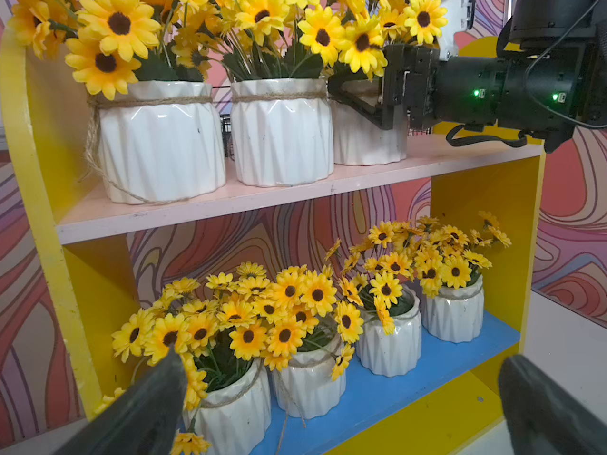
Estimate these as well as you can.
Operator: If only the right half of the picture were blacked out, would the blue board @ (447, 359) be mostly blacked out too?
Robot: yes
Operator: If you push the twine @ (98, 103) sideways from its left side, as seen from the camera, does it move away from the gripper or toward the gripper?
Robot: toward the gripper
